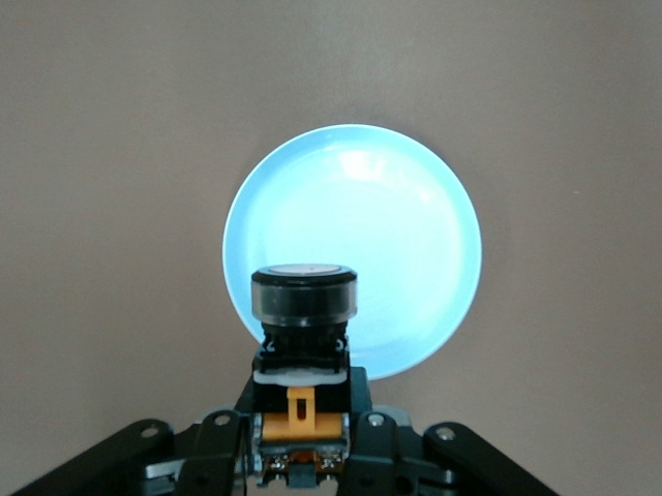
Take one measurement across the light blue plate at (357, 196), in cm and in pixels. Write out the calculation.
Real size: about 18.5 cm
Edge pixels: (232, 204), (476, 286)
Size in the image = sqrt((476 - 232)^2 + (286 - 204)^2) = 257 px
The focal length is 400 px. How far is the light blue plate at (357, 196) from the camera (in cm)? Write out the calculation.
Distance = focal length * real size / size in the image = 400 * 18.5 / 257 = 28.8 cm
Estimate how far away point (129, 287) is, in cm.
31.5
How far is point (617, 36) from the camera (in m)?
0.29
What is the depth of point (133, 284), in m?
0.31
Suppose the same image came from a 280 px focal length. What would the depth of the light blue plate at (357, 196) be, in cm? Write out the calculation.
Distance = focal length * real size / size in the image = 280 * 18.5 / 257 = 20.2 cm
